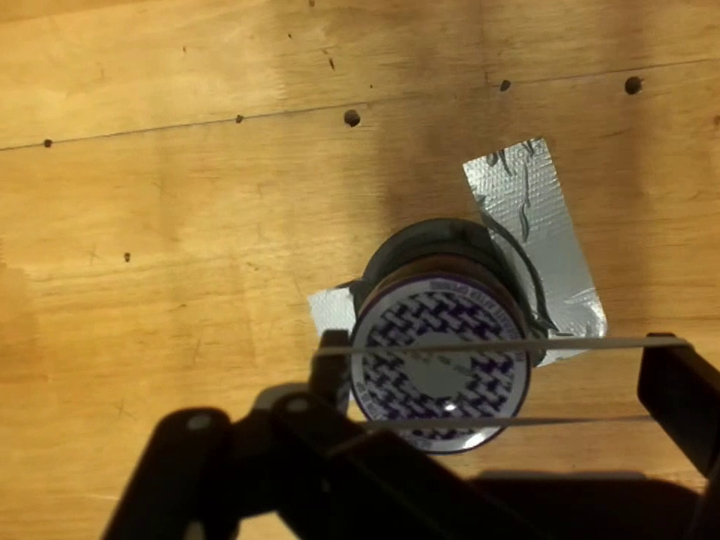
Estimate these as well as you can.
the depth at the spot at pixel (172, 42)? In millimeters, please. 335
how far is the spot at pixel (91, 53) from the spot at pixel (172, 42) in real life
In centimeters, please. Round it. 5
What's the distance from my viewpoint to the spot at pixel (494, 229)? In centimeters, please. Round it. 31
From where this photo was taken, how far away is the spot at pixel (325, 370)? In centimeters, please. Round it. 13
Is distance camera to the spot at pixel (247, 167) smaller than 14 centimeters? No.
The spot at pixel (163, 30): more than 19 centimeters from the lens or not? Yes.
